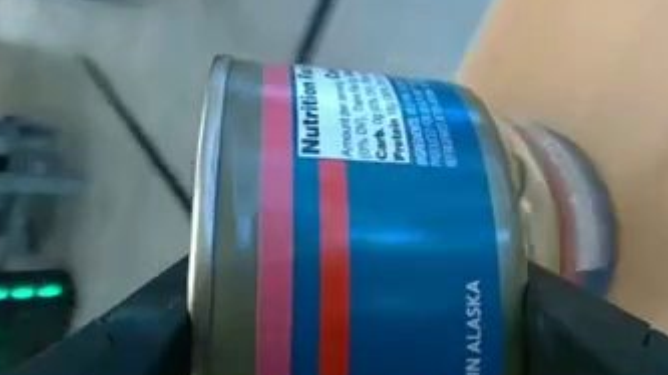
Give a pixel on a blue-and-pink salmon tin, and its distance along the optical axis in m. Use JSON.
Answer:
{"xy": [360, 295], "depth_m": 0.082}

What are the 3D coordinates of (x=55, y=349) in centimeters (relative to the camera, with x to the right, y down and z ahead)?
(-2.8, 1.6, 6.4)

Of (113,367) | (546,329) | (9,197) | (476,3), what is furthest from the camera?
(9,197)

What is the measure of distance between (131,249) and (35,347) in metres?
0.90

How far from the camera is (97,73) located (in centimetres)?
277.9

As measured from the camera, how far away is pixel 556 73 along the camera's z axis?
0.21 meters

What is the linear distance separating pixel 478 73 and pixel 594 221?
7.5 centimetres

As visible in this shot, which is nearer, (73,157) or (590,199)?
(590,199)

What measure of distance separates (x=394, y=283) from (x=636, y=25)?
0.15 m

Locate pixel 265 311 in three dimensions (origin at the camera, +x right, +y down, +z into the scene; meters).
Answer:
(-0.008, 0.015, 0.079)

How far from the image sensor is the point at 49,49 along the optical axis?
324.6 centimetres

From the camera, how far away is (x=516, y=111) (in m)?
0.22

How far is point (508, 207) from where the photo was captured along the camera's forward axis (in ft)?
0.30

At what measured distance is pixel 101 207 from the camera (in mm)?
2706

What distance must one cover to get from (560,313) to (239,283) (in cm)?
3.9

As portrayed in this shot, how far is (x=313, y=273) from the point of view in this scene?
0.08 metres

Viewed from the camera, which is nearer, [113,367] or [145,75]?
[113,367]

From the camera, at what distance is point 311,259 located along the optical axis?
8.1cm
